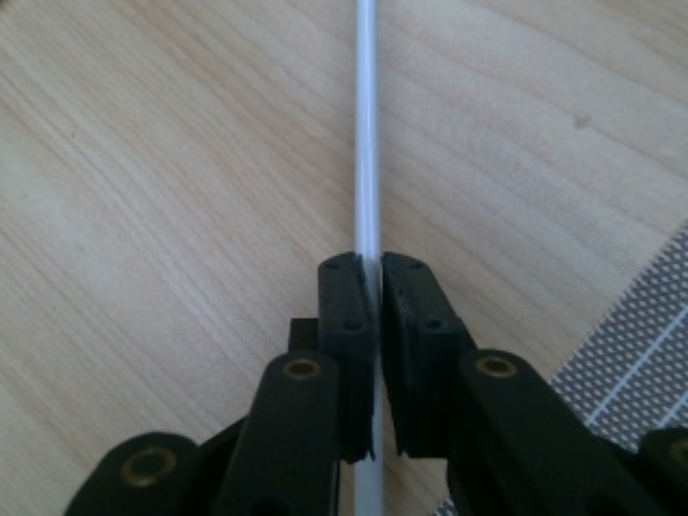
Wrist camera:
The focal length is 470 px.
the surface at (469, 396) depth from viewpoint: 7 cm.
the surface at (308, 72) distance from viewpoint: 12 cm.
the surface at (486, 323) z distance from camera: 12 cm.
